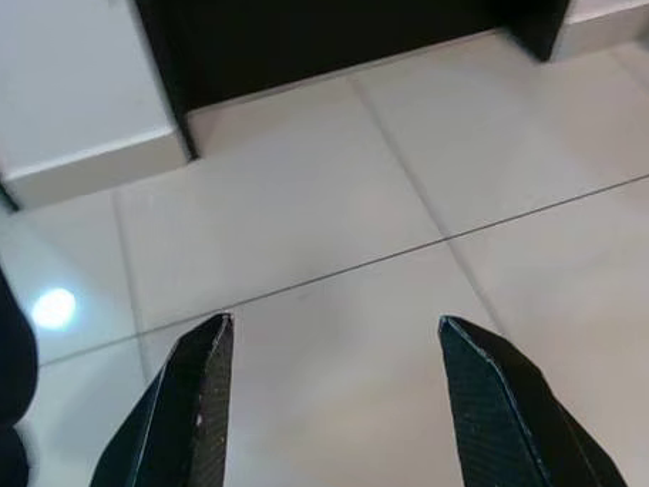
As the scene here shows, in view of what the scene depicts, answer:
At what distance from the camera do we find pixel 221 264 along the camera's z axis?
0.945 m

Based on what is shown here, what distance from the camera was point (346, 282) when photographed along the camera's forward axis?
920 mm

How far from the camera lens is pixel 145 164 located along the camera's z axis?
1.036 m

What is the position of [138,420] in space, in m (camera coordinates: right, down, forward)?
(-0.025, 0.024, 0.075)

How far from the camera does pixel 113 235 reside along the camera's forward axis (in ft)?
3.230

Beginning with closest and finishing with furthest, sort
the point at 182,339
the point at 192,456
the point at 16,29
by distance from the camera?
the point at 192,456 → the point at 182,339 → the point at 16,29

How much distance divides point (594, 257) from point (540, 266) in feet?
0.290

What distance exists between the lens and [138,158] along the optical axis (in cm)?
102.4

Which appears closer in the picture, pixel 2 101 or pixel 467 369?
pixel 467 369

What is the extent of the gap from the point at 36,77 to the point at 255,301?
0.481 m

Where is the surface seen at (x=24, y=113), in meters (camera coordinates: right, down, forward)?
(-0.480, -0.209, 0.892)

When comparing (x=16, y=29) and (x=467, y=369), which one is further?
(x=16, y=29)

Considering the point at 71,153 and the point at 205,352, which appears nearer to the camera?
the point at 205,352

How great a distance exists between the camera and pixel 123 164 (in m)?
1.020

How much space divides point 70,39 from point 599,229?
878 mm

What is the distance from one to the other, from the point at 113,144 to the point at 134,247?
18.7 centimetres

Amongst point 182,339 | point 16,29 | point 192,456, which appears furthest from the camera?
point 16,29

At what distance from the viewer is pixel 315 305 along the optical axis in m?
0.898

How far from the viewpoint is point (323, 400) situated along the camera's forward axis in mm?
815

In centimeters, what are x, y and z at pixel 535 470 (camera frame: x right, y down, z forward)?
(2.6, 2.8, 7.1)

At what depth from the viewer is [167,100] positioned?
96.1cm

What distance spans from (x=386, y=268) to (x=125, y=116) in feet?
1.661

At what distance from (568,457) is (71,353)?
91.5cm
